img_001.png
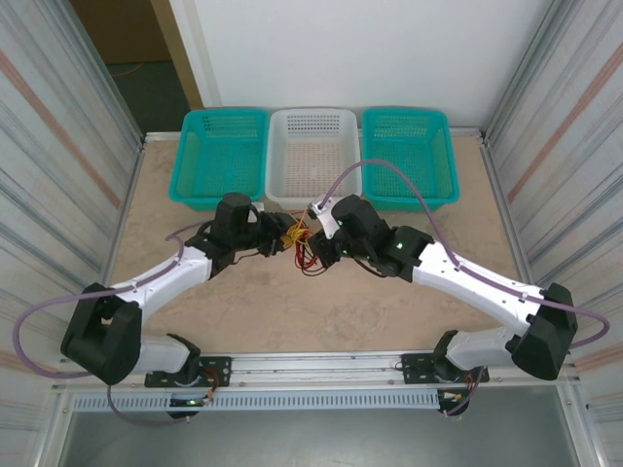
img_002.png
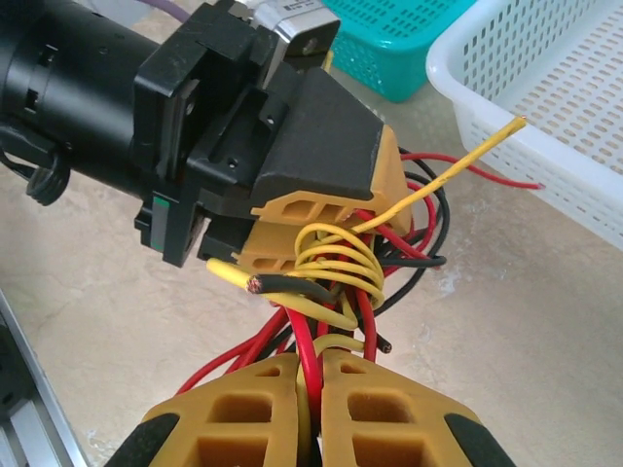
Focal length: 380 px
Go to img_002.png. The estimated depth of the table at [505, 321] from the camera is 29.0 cm.
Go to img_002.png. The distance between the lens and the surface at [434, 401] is 6.8 cm.
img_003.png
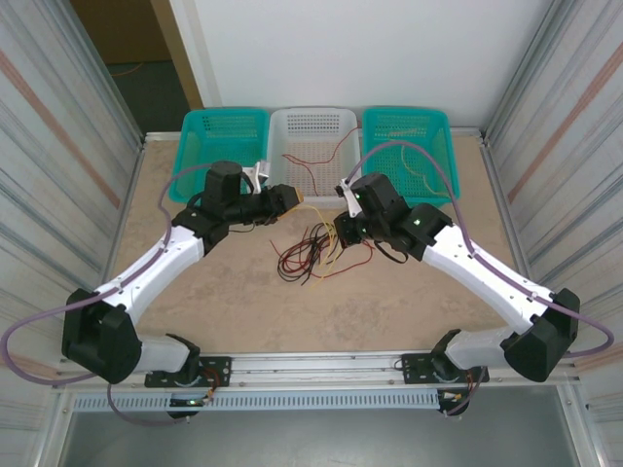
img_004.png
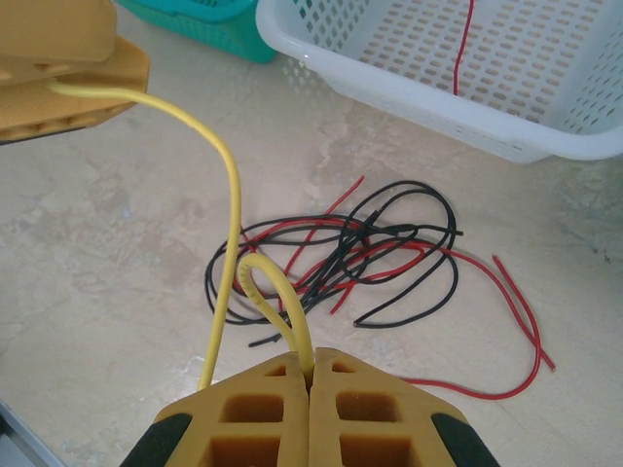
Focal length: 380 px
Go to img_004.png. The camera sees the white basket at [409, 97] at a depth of 23.7 cm.
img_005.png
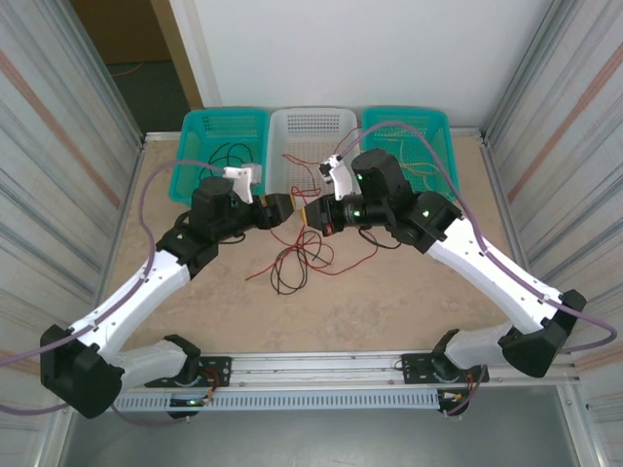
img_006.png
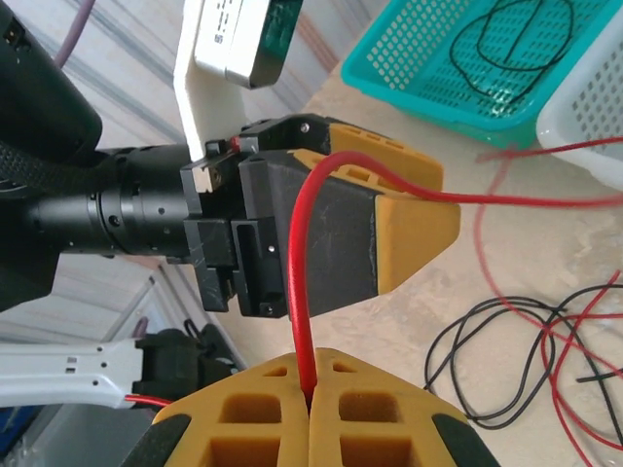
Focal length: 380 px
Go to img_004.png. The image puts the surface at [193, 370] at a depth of 33.1 cm.
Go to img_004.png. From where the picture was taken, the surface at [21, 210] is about 42.3 cm away.
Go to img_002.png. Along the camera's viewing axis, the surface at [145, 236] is 15.2 cm out.
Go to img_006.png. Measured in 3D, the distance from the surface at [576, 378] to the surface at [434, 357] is 12.3 cm.
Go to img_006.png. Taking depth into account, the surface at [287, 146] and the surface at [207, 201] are 5.4 cm apart.
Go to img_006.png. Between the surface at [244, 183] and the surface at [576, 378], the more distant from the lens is the surface at [576, 378].
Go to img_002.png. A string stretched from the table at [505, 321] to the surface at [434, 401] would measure 25.9 cm.
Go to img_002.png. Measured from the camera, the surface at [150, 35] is 51.6 cm away.
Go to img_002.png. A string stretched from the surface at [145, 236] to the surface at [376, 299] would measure 9.3 cm.
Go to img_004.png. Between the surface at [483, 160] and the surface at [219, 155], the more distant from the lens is the surface at [219, 155].
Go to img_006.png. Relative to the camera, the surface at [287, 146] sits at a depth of 18.0 cm.
